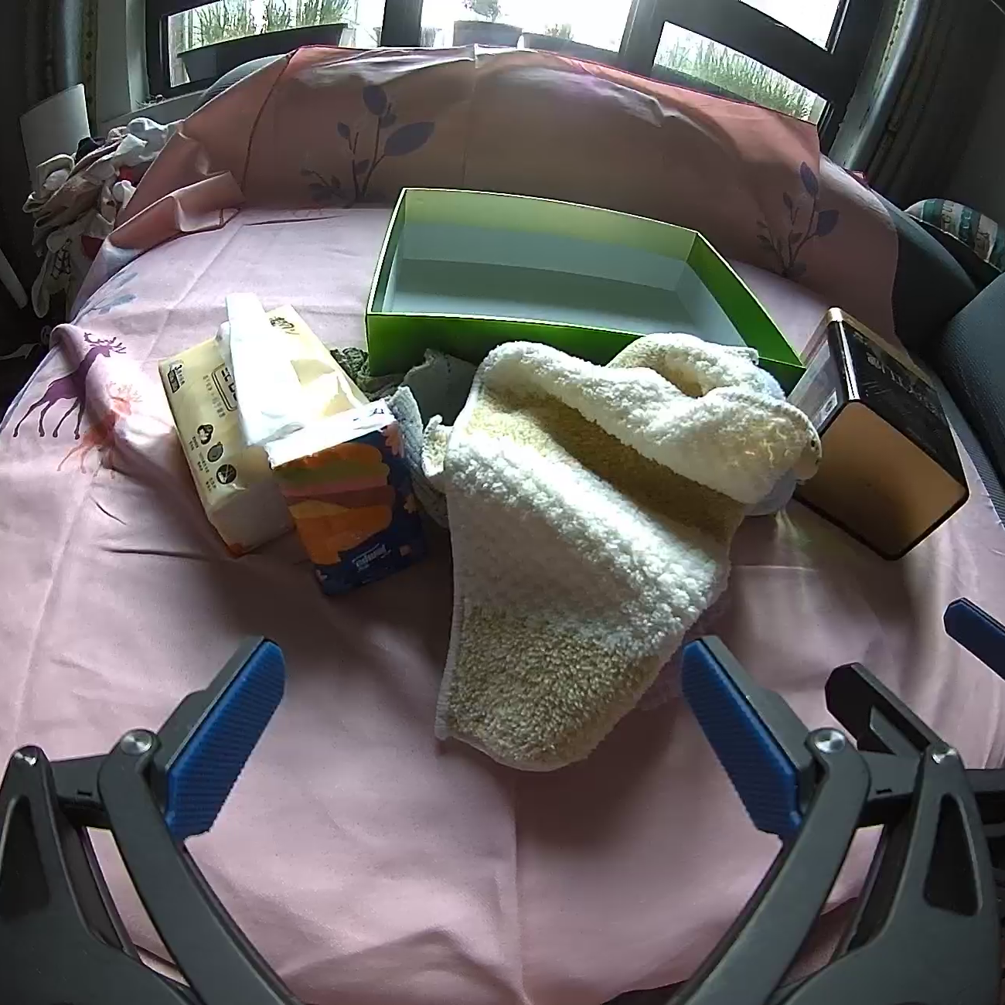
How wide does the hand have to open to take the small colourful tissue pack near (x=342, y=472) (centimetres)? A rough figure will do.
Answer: 5
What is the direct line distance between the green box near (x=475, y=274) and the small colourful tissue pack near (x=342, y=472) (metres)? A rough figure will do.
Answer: 0.28
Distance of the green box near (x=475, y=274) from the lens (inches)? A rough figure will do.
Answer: 15
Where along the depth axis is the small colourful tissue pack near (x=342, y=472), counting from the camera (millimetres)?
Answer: 170
